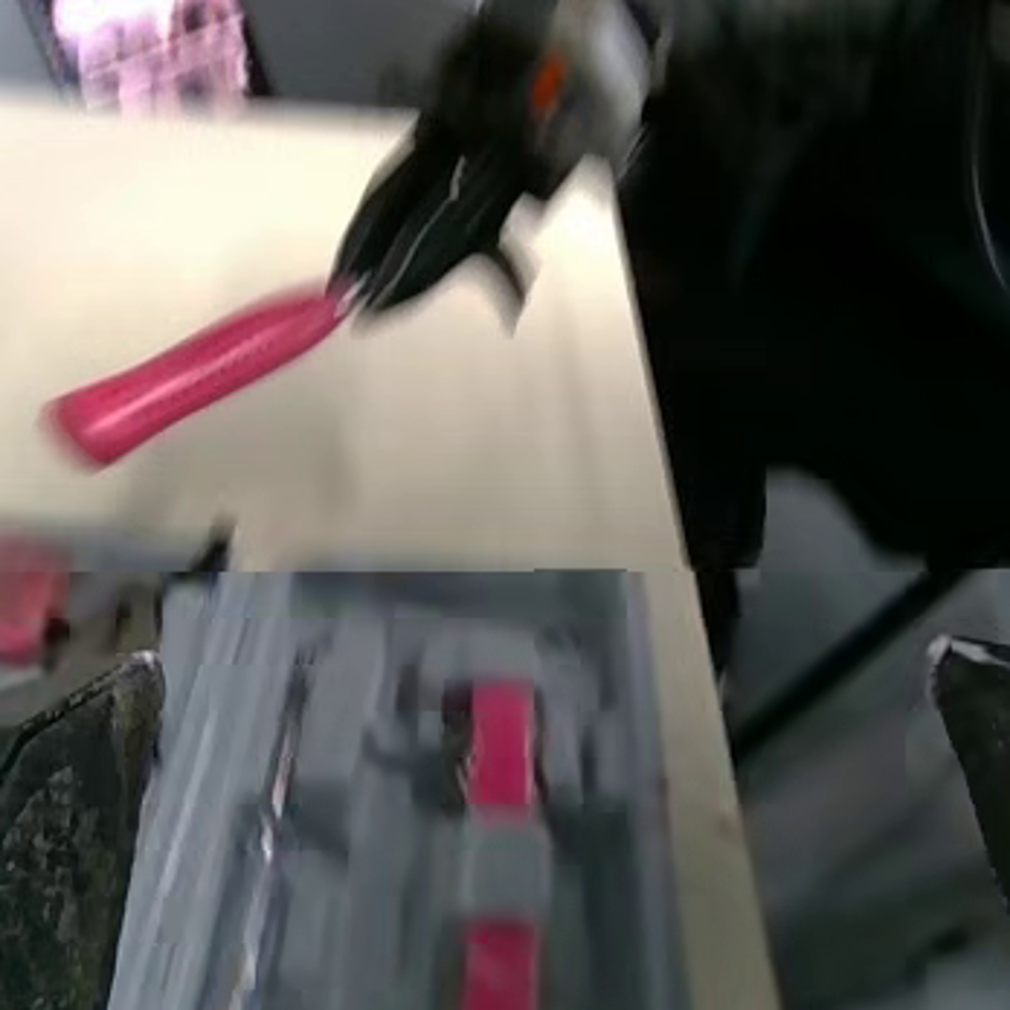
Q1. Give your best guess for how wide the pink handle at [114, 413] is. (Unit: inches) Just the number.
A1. 0.7

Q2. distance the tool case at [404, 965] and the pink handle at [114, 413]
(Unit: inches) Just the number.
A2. 5.9

